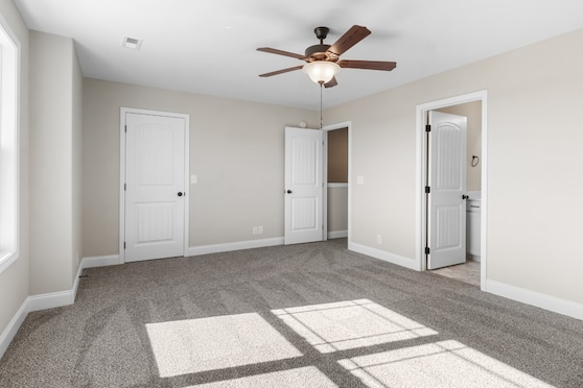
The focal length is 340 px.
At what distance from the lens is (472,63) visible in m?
3.60

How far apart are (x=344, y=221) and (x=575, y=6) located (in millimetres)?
4825

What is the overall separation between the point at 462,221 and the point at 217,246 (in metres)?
3.60

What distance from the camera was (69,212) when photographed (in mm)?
3096

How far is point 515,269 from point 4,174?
4.42 m

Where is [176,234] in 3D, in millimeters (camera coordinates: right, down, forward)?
(-1680, 587, 4948)

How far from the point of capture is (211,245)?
17.1 feet

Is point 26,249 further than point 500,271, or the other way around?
point 500,271

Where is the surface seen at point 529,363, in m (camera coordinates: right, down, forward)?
(1.49, 1.06, 2.08)

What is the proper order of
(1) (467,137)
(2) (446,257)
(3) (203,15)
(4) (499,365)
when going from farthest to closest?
1. (1) (467,137)
2. (2) (446,257)
3. (3) (203,15)
4. (4) (499,365)

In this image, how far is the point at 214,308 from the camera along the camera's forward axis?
120 inches

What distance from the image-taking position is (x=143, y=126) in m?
4.70

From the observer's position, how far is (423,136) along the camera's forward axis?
14.0ft

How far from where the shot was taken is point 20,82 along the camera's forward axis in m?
2.62

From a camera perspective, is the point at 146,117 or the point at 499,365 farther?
the point at 146,117

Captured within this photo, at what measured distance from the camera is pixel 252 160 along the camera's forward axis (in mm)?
5547

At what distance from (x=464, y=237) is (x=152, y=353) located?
165 inches

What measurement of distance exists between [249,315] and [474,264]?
339 centimetres

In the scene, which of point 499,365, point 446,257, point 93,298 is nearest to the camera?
point 499,365

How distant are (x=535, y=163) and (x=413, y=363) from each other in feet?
7.33

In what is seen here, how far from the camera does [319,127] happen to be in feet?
20.4

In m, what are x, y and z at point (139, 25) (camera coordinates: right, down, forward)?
(-1.28, -1.42, 2.87)

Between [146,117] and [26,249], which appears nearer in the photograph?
[26,249]
